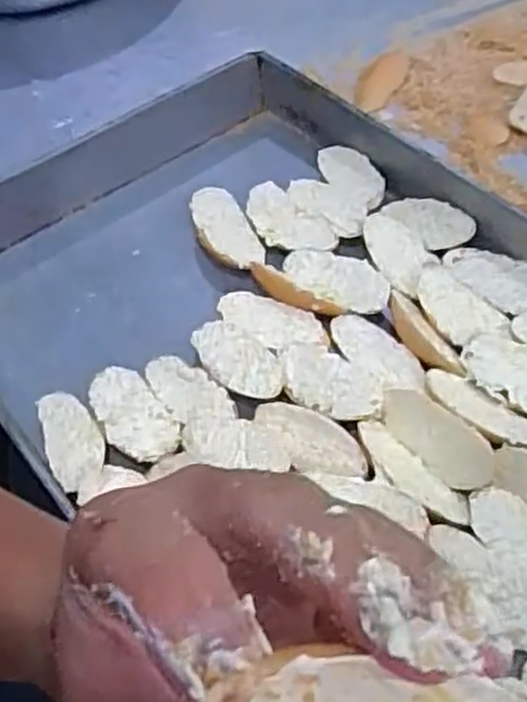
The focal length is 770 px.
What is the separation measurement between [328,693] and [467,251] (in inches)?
18.98

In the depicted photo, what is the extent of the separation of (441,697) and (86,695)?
0.286ft

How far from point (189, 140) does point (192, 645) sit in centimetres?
62.7

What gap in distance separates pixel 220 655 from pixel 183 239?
53.7 centimetres

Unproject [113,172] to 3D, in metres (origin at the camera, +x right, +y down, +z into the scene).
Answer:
(-0.127, -0.154, 0.668)

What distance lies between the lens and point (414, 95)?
71.8 cm

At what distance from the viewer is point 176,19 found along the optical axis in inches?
33.33

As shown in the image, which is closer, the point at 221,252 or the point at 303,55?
the point at 221,252

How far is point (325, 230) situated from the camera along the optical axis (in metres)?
0.606

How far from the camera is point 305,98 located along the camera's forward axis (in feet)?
2.198

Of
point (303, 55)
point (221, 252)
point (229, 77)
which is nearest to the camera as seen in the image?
point (221, 252)

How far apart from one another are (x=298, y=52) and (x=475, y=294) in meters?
0.394

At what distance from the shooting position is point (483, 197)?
21.85 inches

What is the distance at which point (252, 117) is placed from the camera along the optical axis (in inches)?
28.04

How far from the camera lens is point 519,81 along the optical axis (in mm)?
706

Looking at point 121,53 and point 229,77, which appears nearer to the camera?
point 229,77

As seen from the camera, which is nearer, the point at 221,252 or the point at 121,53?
the point at 221,252

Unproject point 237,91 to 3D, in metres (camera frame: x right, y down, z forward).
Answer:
(-0.022, -0.235, 0.691)

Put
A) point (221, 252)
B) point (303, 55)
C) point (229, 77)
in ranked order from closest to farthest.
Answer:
point (221, 252)
point (229, 77)
point (303, 55)

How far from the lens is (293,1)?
0.842 metres

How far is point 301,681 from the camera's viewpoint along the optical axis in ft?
0.415

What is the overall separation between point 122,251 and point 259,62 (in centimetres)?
20.9

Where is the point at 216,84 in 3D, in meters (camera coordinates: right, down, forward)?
(-0.040, -0.237, 0.679)
